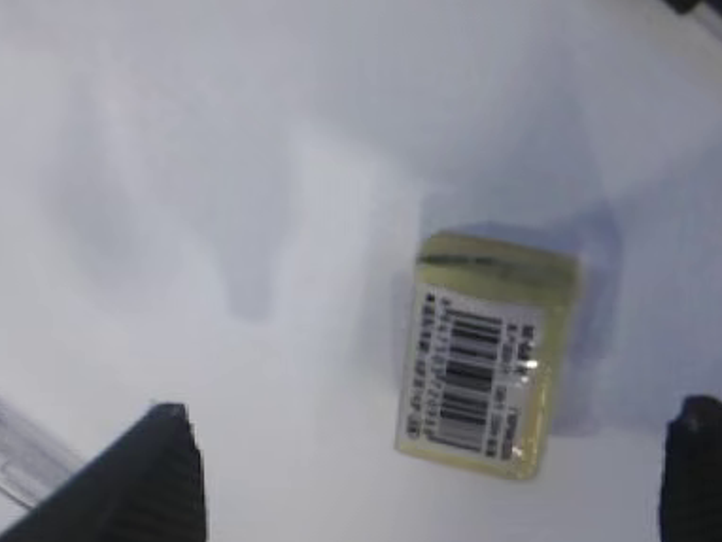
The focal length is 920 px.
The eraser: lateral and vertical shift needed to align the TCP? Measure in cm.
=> I'd say 0.9 centimeters right and 0.4 centimeters up.
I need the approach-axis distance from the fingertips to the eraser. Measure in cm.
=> 1.1 centimeters in the pointing direction.
